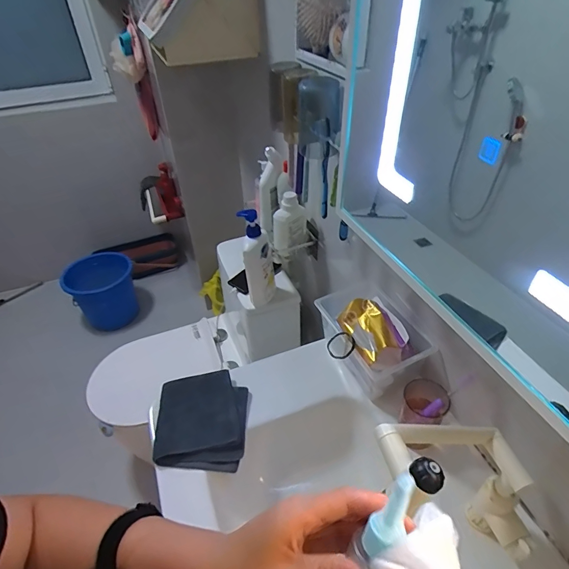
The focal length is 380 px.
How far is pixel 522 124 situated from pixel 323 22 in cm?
169.5

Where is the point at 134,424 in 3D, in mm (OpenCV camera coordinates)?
(-446, 417, 1141)

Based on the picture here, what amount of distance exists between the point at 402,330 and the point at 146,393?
89.7cm

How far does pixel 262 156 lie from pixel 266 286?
38.9 cm

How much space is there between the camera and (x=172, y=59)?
3.324ft

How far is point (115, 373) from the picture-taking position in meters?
1.29

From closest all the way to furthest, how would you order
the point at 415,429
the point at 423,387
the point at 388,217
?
the point at 415,429, the point at 423,387, the point at 388,217

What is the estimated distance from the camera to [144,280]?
221.9cm

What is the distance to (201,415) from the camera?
0.69 metres

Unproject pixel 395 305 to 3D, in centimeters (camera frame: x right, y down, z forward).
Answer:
(23.5, 4.4, 81.1)

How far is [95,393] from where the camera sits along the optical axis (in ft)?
4.00

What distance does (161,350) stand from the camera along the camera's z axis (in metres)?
1.35

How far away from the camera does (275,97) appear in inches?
29.79

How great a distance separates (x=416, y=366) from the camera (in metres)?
0.72

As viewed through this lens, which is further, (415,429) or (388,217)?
(388,217)

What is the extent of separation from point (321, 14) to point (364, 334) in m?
0.53

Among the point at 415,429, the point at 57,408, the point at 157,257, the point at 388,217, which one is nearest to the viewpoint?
the point at 415,429

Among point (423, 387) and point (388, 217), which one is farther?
point (388, 217)

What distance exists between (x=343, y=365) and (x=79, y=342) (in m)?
1.64

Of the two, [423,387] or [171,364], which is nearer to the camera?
[423,387]

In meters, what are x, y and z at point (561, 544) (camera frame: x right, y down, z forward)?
(0.392, 0.368, 0.544)

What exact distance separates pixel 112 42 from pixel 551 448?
2.09 metres

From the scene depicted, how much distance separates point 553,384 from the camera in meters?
0.77
